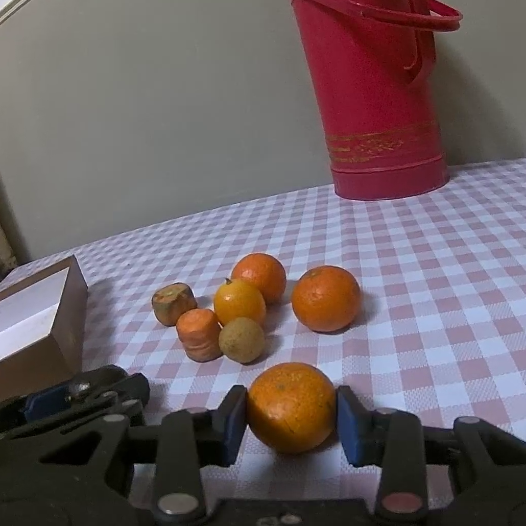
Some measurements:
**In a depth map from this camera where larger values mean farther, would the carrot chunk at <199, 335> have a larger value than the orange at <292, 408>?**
yes

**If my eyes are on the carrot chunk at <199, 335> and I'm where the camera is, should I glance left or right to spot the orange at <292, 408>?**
right

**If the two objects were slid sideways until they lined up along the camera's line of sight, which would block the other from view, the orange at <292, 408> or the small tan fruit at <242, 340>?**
the orange

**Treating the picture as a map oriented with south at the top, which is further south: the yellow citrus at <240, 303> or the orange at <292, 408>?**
the yellow citrus

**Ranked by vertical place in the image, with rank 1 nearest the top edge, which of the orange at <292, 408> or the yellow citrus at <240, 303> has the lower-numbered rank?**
the yellow citrus

